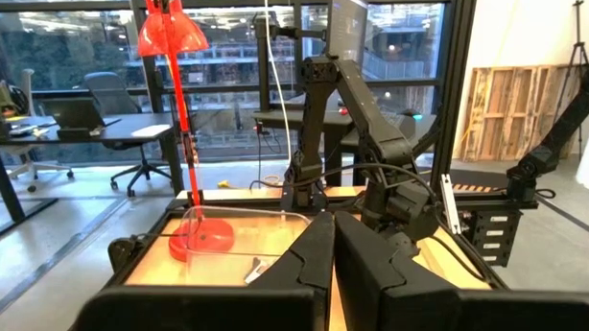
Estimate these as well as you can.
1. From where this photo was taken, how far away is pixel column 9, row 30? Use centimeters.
322 cm.
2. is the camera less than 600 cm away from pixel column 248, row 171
yes
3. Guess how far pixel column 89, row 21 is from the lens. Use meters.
The camera is 3.20 m from pixel column 89, row 21.
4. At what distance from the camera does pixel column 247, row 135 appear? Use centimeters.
359 cm or so.
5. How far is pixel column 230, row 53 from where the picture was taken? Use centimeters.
Close to 336 cm.
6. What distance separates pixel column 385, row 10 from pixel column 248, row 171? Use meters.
Somewhere around 2.22 m.
